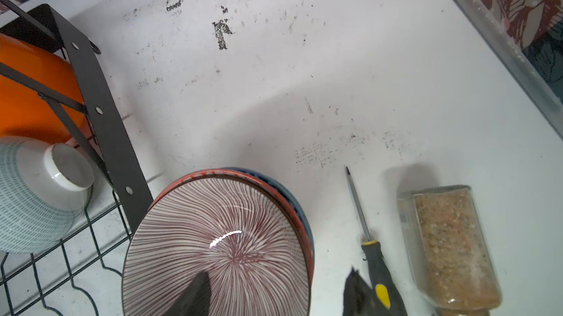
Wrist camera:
Does hugging the left side of the frame give more or less clearance from the spice jar than hugging the right side?
more
If I slice the image with a vertical cut through the gripper, which piece, right or left, would not contain the spice jar?
left
